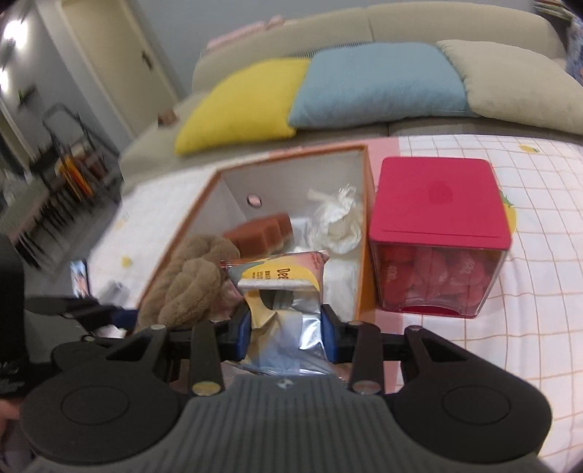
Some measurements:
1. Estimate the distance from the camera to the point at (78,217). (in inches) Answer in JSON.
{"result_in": 93.8}
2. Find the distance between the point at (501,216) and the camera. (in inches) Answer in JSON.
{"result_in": 6.7}
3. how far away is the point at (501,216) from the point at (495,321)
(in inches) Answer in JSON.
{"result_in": 4.9}
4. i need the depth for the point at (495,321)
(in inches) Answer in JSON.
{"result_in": 8.7}
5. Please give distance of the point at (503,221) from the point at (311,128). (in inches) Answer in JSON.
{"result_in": 20.9}
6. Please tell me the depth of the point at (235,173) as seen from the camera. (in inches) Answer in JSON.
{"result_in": 15.0}
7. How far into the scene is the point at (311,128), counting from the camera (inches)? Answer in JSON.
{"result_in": 24.3}
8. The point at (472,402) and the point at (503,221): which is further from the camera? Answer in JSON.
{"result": "point at (503,221)"}
